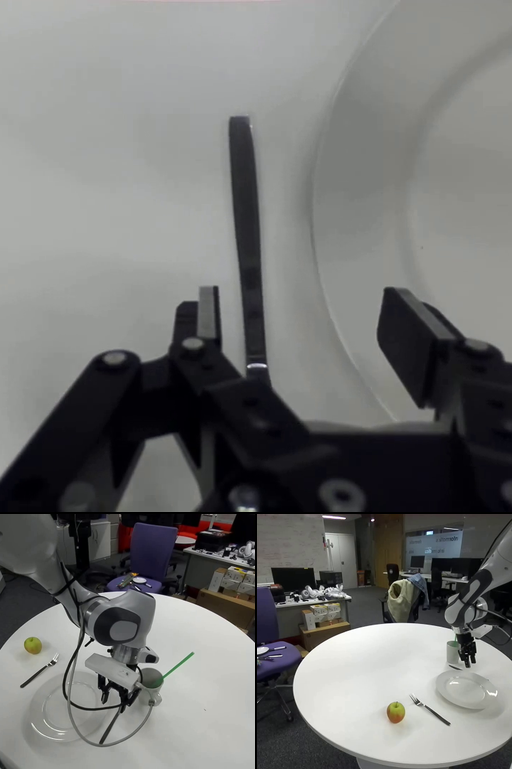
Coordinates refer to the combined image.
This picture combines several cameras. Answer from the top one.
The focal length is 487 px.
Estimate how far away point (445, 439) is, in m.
0.089
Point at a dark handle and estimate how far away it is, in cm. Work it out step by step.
Location: (248, 220)
Edge pixels: (239, 115), (256, 364)
Size in pixels = √((256 - 239)² + (364 - 115)²) = 250 px
Real size ≈ 11.3 cm
Depth = focal length × real size / size in pixels = 487 × 11.3 / 250 = 22.0 cm
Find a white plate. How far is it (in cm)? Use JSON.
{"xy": [369, 178], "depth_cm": 20.6}
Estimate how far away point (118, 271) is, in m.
0.222
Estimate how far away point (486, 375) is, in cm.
11.4
